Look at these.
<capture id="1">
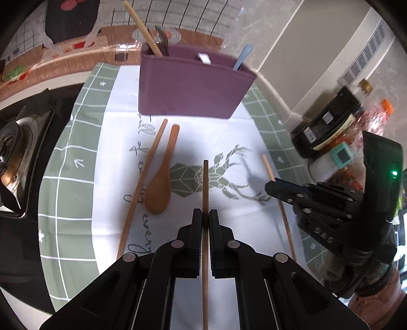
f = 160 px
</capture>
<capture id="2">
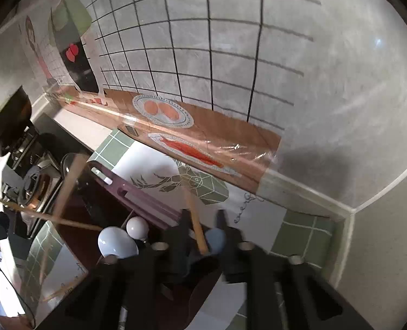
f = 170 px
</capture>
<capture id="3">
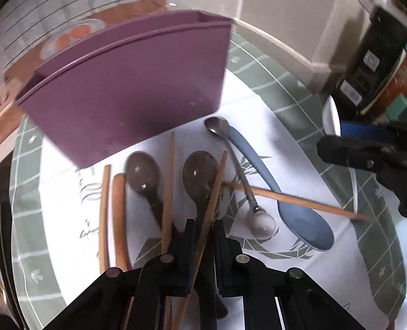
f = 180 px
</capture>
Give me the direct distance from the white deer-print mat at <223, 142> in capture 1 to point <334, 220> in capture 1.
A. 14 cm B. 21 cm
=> B. 21 cm
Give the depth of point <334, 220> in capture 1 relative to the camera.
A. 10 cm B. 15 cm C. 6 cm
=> A. 10 cm
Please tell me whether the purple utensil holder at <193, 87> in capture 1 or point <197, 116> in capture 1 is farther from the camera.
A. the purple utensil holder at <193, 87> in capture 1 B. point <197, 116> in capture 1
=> B. point <197, 116> in capture 1
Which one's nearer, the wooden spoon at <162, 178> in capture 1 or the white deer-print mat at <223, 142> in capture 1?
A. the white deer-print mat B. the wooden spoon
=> B. the wooden spoon
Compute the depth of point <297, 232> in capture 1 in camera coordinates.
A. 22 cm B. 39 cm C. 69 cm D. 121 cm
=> A. 22 cm
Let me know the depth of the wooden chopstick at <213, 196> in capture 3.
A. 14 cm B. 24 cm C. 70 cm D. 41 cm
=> A. 14 cm
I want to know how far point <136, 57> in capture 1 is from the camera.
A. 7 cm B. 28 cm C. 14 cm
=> B. 28 cm
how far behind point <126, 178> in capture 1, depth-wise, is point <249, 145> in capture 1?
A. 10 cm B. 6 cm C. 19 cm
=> A. 10 cm
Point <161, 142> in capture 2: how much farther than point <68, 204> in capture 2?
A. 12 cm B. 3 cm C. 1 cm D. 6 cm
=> A. 12 cm
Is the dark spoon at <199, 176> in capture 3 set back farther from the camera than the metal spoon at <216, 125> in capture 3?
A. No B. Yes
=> A. No
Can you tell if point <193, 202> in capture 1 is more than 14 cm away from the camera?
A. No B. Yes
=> B. Yes
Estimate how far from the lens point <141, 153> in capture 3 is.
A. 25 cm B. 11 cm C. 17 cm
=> C. 17 cm
